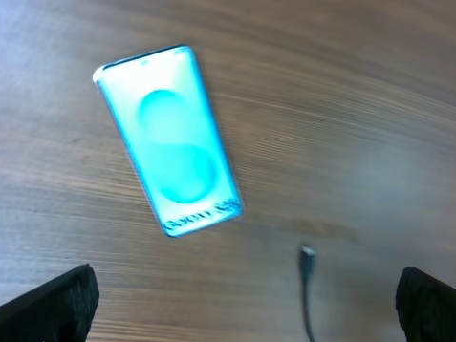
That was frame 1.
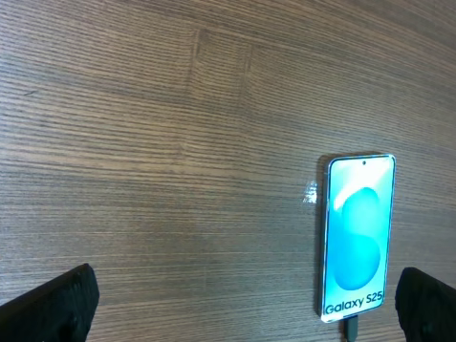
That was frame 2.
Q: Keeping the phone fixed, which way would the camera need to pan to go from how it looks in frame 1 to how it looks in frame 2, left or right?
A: Left
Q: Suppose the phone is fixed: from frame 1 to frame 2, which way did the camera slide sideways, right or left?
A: Left
